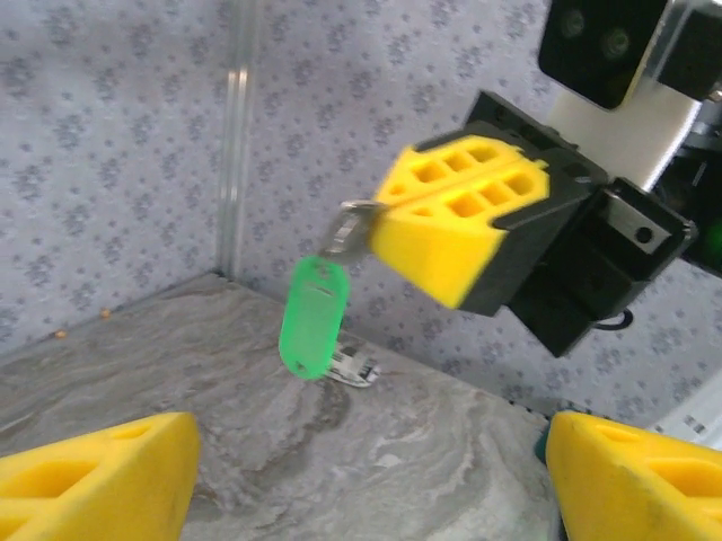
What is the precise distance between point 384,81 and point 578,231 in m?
0.644

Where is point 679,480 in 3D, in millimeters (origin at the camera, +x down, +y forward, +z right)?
(34, 71, 51)

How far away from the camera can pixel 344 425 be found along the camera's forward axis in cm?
60.7

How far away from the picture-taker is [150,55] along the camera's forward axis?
0.676 meters

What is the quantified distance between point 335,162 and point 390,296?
272mm

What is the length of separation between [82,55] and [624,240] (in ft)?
2.290

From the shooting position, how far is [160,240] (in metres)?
0.817

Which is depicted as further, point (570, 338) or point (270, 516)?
point (270, 516)

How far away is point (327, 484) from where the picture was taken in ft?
1.691

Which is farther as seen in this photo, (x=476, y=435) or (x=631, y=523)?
(x=476, y=435)

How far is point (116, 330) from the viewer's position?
0.697 metres

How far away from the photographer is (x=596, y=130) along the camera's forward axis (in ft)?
0.553

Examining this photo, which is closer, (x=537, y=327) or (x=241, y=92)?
(x=537, y=327)

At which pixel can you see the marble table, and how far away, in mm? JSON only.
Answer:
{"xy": [451, 450], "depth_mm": 602}

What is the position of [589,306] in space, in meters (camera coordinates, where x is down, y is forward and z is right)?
(0.013, 0.169, 0.086)

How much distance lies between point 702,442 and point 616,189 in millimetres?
343

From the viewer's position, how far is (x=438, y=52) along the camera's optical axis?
27.11 inches

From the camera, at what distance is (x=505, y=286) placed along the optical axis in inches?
6.33
